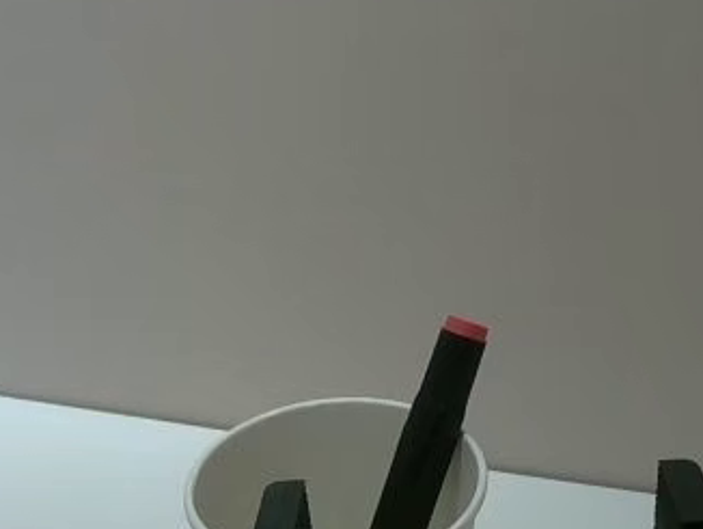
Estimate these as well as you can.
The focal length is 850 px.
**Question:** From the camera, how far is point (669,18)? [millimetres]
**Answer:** 344 mm

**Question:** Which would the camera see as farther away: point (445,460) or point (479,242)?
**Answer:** Point (479,242)

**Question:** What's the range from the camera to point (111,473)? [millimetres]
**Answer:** 474 mm

